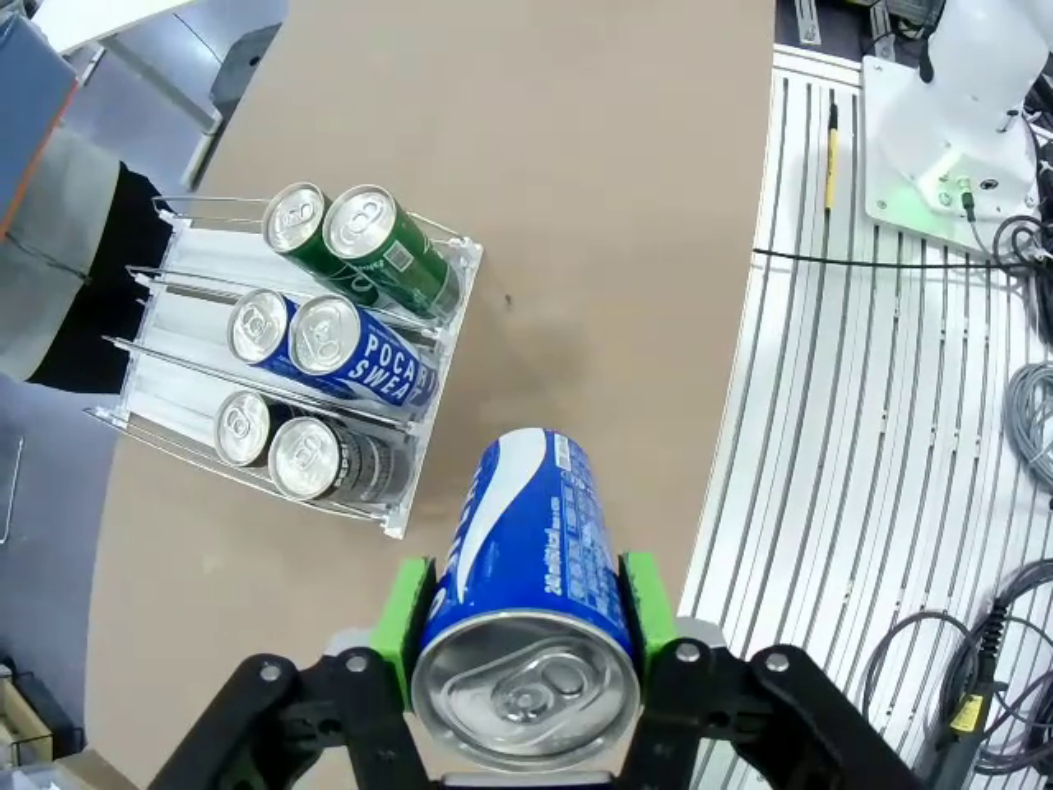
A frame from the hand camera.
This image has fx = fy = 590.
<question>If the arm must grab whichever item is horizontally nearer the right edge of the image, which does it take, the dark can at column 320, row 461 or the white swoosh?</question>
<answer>the white swoosh</answer>
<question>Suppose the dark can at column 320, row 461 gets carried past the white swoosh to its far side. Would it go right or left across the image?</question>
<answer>right</answer>
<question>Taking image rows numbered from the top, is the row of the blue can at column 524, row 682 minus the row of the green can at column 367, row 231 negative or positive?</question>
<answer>positive</answer>
